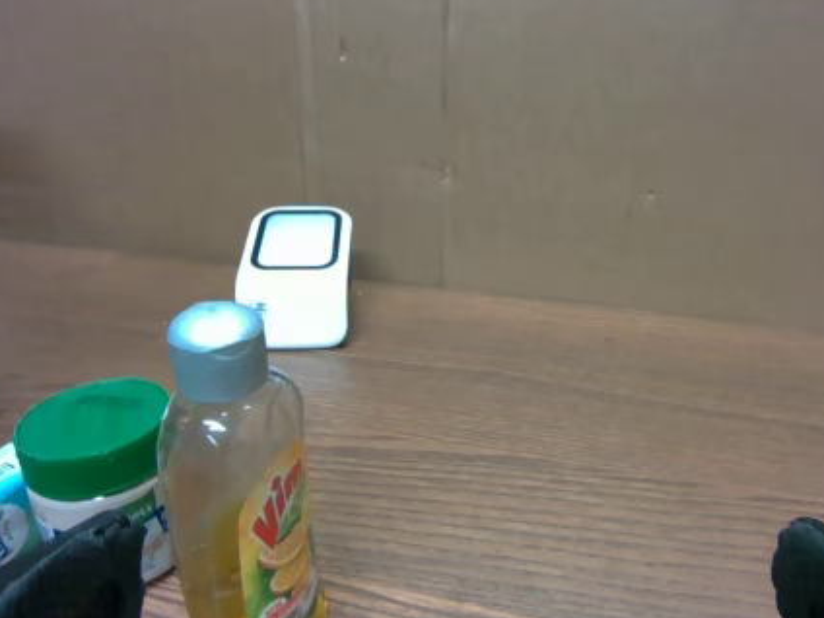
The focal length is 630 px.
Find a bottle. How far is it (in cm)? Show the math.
Position in the image: (232, 455)
Edges: (159, 495), (306, 478)
Span in pixels = √((306 - 159)² + (495 - 478)²) = 148 px
Physical span ≈ 5.1 cm
Depth = focal length · physical span / span in pixels = 630 · 5.1 / 148 = 21.7 cm
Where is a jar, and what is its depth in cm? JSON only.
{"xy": [88, 432], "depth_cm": 27.9}
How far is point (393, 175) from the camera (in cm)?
62.0
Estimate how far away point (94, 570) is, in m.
0.083
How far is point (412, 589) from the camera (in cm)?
30.9
